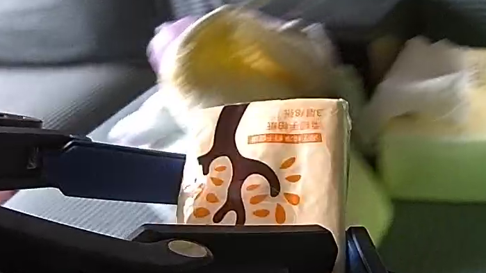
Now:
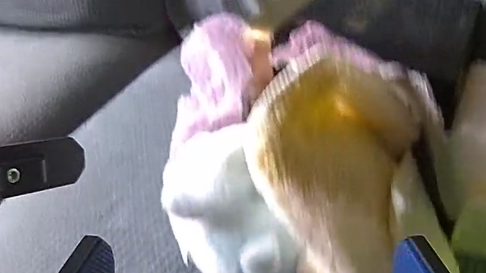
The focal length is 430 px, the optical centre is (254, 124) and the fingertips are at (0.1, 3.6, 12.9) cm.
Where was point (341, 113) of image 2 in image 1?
[250, 61]
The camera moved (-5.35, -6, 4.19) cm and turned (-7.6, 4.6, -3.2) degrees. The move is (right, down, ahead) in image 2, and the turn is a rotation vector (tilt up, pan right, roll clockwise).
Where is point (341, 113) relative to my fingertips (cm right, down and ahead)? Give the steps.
Same point in image 1: (250, 61)
Lens distortion: small
Corrected for the turn = (250, 61) rotated by (7.6, -4.6, 3.2) degrees = (220, 0)
Disparity in x = 220 − 341 = -121 px
Pixels from centre = 220 − 254 = -34 px
Depth = (focal length × move right − pixels from centre × move ahead) ÷ disparity = (430 × (-5.35) − (-34) × 4.19) ÷ (-121) = (-2300.5 − (-142.46)) ÷ (-121) = -2158.04 ÷ (-121) = 17.8 cm
Right of the camera = (x − centre x) × depth ÷ focal length = (341 − 254) × 17.8 ÷ 430 = 3.6 cm
Down from the camera = (y − centre y) × depth ÷ focal length = (113 − 124) × 17.8 ÷ 430 = -0.5 cm
From the fingertips = (right, down, depth) − fingertips = (3.6, -0.5, 17.8) − (0.1, 3.6, 12.9) = (3.5, -4.1, 4.9) cm
Between the fingers? no
